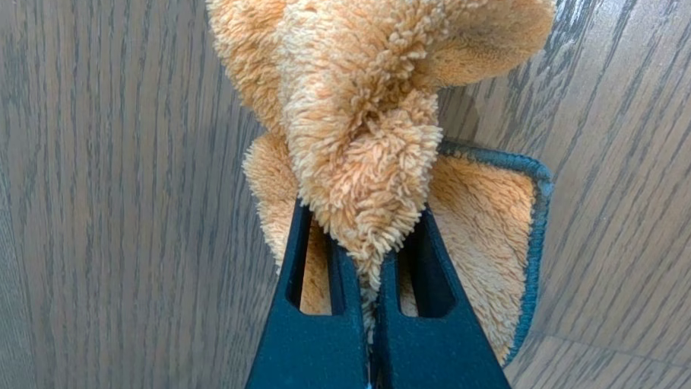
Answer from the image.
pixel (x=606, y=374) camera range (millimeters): 240
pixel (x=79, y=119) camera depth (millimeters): 226
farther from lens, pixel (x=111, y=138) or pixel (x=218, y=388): pixel (x=218, y=388)
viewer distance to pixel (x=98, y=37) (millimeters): 208
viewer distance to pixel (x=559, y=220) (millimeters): 212
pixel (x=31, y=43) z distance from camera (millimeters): 213
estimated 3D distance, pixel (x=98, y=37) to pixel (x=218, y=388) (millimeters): 201
